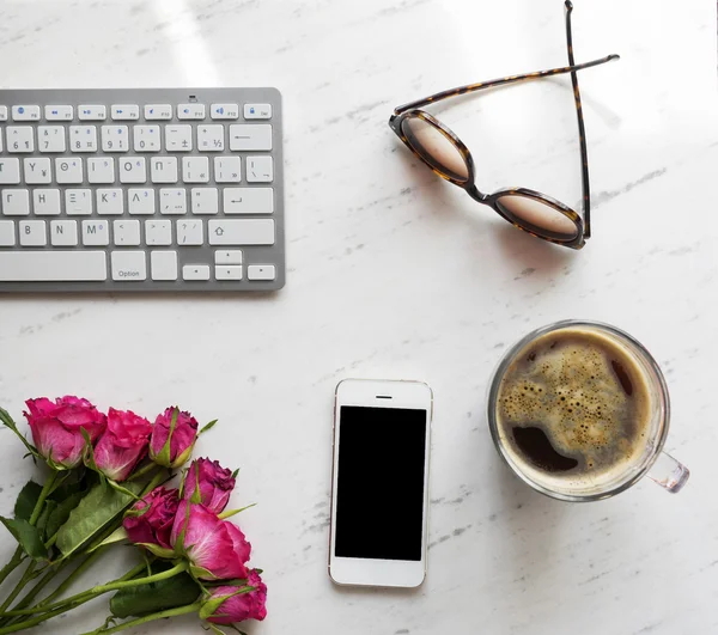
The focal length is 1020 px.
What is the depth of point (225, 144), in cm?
60.3
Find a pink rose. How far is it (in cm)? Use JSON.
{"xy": [64, 428], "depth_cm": 58.1}
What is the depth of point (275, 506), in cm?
61.5
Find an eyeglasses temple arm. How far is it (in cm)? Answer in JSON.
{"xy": [499, 83], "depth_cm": 60.9}
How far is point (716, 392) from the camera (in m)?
0.62
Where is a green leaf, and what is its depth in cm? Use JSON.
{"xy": [156, 594], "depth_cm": 58.6}
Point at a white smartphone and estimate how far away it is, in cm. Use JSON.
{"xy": [379, 482], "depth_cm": 60.9}
